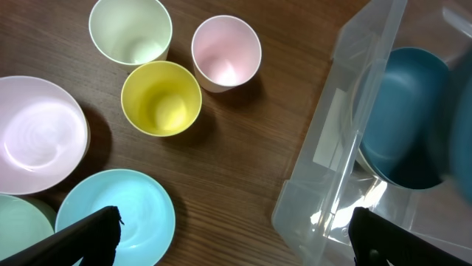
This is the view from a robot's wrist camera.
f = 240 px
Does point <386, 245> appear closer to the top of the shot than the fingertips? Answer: no
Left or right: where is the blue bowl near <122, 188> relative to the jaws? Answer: left
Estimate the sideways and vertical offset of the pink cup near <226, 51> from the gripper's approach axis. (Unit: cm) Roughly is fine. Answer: 1 to the left and 3 up
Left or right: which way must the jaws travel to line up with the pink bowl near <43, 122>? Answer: left
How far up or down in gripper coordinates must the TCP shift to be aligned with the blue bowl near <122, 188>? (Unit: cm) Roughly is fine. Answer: 12 down
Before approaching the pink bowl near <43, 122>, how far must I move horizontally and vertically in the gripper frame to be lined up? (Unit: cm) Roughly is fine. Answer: 23 to the left and 4 down
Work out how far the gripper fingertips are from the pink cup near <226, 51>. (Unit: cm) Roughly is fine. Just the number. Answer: 27
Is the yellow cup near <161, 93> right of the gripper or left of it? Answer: left
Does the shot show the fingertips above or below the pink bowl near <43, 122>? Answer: below
